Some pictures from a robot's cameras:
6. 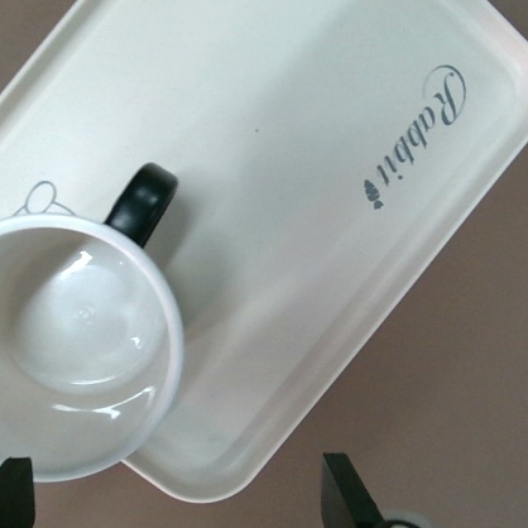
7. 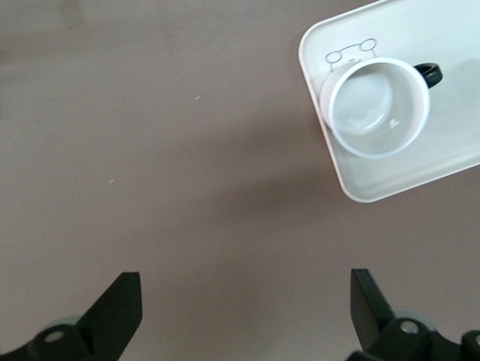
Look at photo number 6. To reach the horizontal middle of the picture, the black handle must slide right.
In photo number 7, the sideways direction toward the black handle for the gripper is right.
